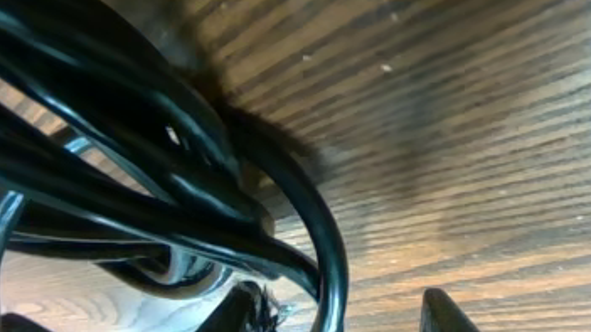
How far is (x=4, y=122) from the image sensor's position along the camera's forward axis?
0.068 m

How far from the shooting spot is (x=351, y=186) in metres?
0.098

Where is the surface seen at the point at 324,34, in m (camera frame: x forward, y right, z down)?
(0.065, 0.004, -0.016)

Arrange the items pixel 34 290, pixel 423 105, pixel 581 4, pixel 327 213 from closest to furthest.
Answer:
pixel 581 4
pixel 423 105
pixel 327 213
pixel 34 290

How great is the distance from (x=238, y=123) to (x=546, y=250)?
2.40 inches

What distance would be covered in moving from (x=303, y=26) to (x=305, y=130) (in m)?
0.024

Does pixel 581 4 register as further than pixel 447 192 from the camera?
No

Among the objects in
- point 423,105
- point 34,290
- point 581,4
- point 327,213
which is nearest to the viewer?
point 581,4

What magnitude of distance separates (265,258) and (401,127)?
32 millimetres

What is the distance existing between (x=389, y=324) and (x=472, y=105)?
12.0 cm

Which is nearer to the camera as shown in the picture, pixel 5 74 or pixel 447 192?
pixel 5 74

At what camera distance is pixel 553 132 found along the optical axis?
68 millimetres

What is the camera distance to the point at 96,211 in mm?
77

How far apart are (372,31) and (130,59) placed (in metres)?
0.029

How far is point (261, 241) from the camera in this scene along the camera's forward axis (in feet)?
0.302

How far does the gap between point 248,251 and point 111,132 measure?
3.0cm

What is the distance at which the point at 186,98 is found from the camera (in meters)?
0.073

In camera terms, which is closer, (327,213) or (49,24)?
(49,24)

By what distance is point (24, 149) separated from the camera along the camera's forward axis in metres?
0.069

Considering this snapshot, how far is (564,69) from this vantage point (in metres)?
0.058

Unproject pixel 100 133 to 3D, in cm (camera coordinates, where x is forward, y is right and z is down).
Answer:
(7.1, -2.4, -0.4)

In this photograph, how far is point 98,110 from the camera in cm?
7.0

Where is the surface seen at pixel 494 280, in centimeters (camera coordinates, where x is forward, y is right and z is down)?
(11.9, 4.4, 2.5)
